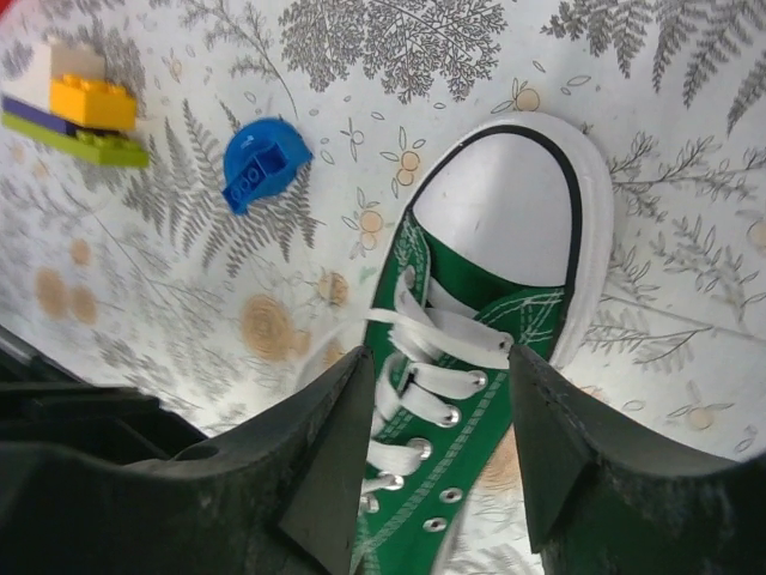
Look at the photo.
side-to-side offset of the shoe at (492, 278) from fingertips
In inches, please. Tell me briefly.
0.7 in right, approximately.
how far forward must the claw go to be level with the shoe at (492, 278)
In inches, please. Tell me briefly.
Around 1.8 in to go.
